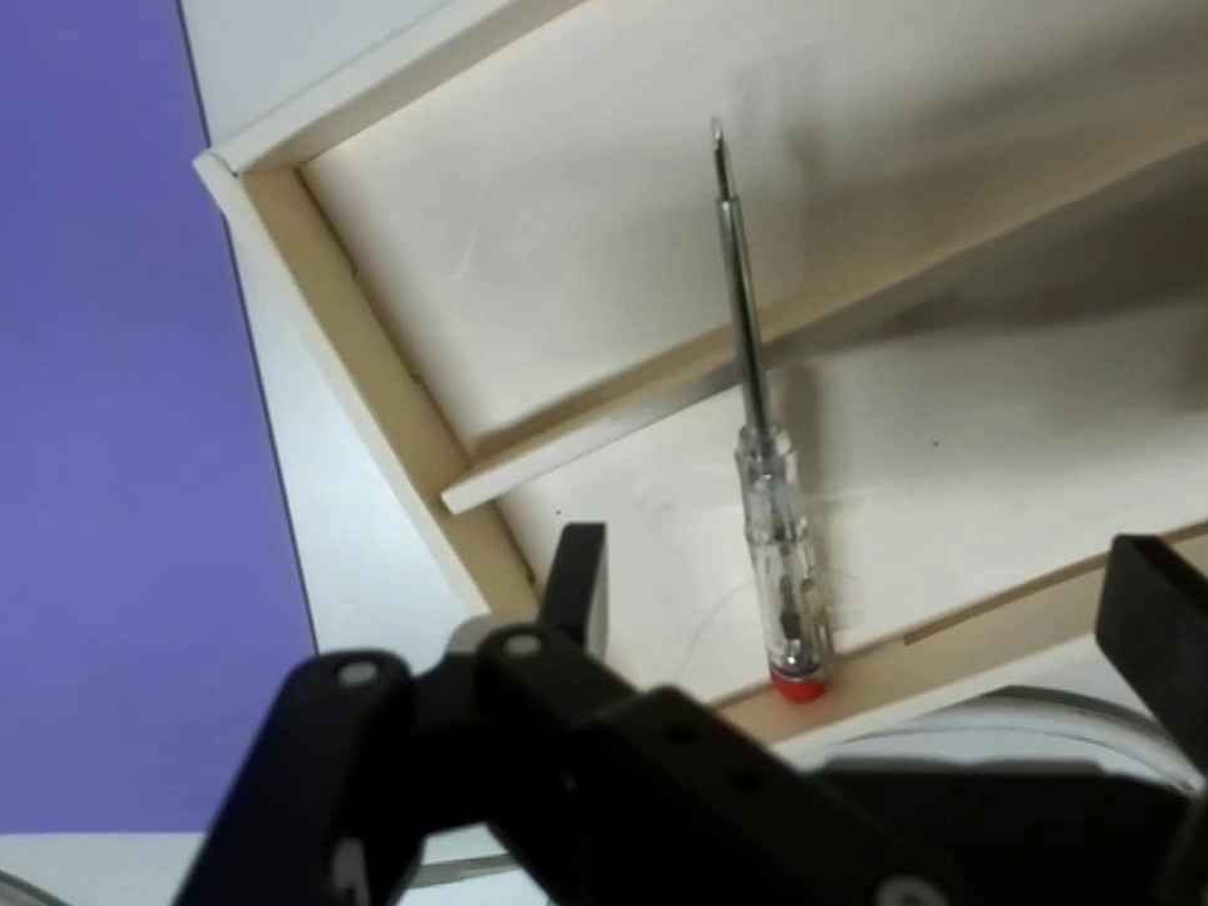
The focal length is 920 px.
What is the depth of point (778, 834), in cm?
7.7
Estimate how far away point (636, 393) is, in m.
0.22
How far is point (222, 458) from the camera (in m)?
0.24
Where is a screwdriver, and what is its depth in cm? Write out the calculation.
Position in the image: (770, 495)
Opposite edges: (713, 141), (809, 700)
Size in the image = √((809 - 713)² + (700 - 141)²) = 567 px
True size ≈ 13.5 cm
Distance from the camera = focal length × true size / size in the image = 920 × 13.5 / 567 = 21.9 cm
